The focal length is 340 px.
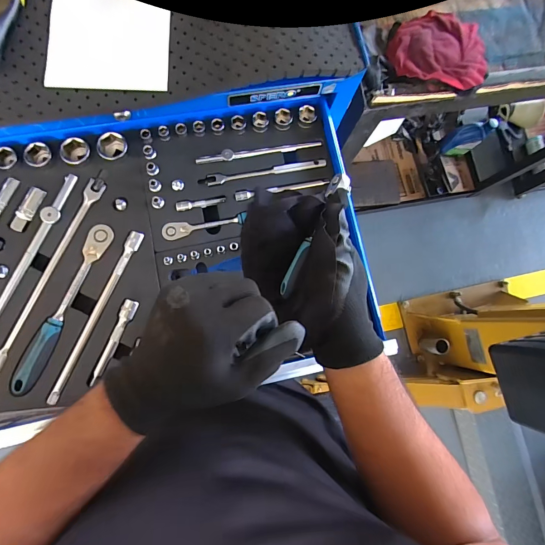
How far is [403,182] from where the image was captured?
4.835 feet

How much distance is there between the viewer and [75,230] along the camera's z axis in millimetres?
481

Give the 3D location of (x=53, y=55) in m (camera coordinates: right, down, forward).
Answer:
(-0.284, -0.282, 0.434)

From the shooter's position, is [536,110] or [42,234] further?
[536,110]

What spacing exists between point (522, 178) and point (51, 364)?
188.2 centimetres

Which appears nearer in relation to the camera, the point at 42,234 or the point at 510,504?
the point at 42,234

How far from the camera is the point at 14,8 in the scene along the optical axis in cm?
41.9

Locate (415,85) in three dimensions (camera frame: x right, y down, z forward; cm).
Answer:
(25.9, -33.8, 60.1)

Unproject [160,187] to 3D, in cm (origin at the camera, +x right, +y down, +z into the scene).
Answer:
(-16.6, -12.8, 49.9)

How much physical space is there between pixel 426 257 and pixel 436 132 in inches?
22.15

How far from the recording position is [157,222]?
19.37 inches

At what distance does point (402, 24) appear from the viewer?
0.643 m

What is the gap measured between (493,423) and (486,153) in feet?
3.847

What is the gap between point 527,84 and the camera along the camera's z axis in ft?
2.017

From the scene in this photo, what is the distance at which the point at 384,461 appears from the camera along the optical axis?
0.318 metres

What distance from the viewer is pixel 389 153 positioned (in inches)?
59.46

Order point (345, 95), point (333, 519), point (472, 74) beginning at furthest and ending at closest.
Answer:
point (472, 74) → point (345, 95) → point (333, 519)

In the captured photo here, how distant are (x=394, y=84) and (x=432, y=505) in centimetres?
64.0

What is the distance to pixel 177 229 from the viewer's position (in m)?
0.493

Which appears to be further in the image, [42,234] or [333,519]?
[42,234]

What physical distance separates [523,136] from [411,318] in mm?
1053

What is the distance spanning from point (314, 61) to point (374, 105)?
210 mm

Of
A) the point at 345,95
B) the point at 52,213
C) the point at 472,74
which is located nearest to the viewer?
the point at 52,213
